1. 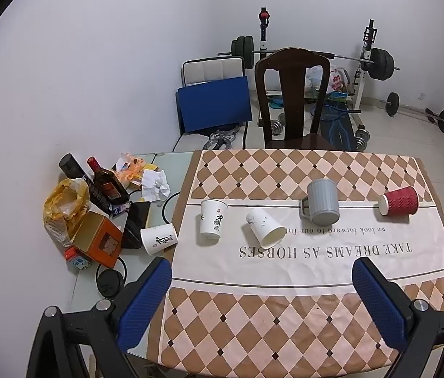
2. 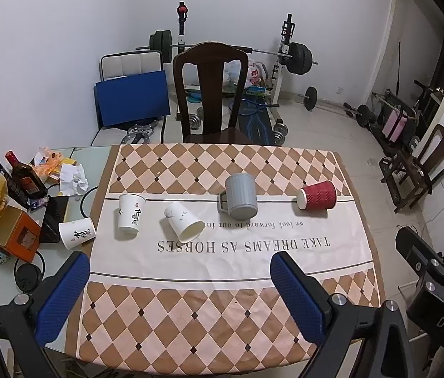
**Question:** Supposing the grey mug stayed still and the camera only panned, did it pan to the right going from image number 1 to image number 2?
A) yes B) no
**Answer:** A

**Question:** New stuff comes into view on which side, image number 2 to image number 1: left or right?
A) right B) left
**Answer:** B

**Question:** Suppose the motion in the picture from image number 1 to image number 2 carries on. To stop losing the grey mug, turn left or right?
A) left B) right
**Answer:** A

